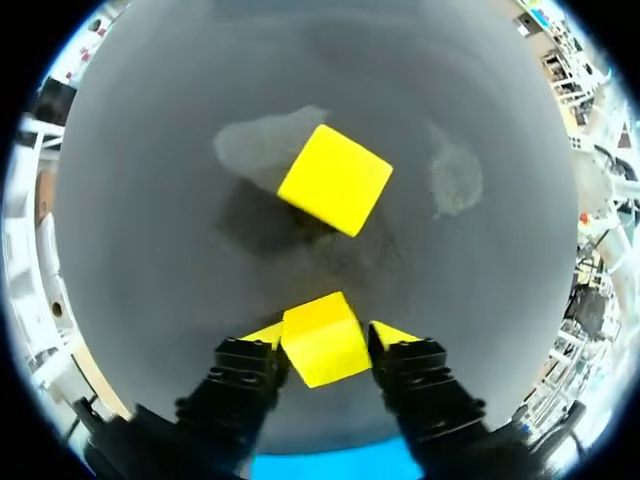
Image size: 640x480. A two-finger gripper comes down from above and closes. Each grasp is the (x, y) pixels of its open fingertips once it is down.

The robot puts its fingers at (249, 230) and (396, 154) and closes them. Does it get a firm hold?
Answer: Yes

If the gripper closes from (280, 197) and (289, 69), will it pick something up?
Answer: No

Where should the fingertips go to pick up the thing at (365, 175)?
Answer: [[275, 162], [377, 218]]

